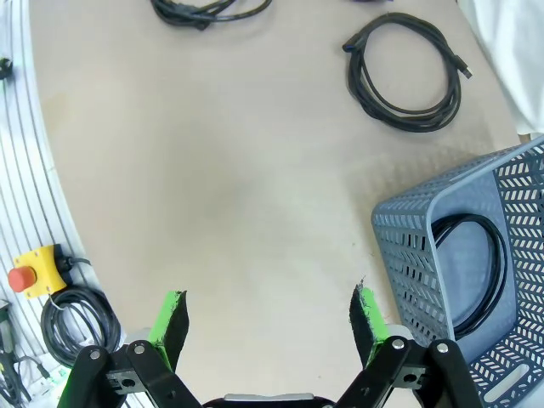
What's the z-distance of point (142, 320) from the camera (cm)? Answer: 30.8 cm
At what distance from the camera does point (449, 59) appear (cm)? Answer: 32.4 cm
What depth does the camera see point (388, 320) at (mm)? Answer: 335 mm
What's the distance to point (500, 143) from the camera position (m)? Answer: 0.345 m
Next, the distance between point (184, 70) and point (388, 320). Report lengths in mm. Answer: 370 mm
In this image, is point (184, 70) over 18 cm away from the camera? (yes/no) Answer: yes
